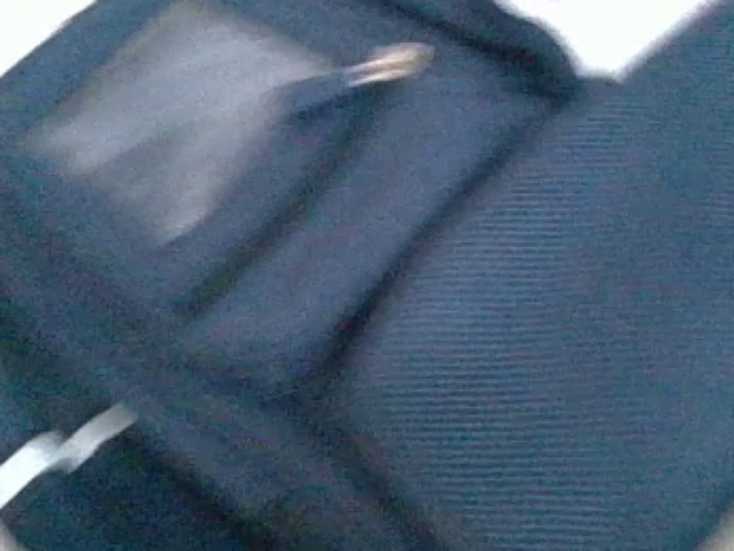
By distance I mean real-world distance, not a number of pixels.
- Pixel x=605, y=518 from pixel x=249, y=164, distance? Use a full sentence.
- The direct distance between pixel x=605, y=518 and pixel x=249, y=164 works out to 15.4 cm.
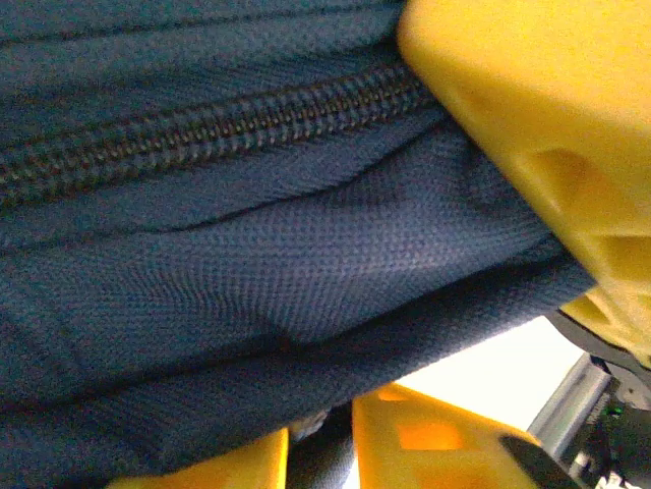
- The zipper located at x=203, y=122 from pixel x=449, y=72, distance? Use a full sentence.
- The direct distance between the zipper located at x=203, y=122 and pixel x=449, y=72 works out to 3.0 cm.
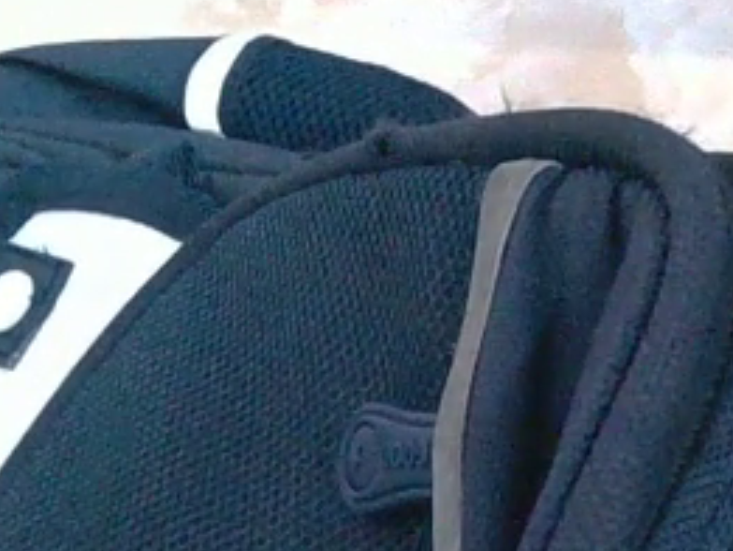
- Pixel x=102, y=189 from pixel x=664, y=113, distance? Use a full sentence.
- The direct distance between pixel x=102, y=189 and pixel x=664, y=113 works out to 16.3 cm.
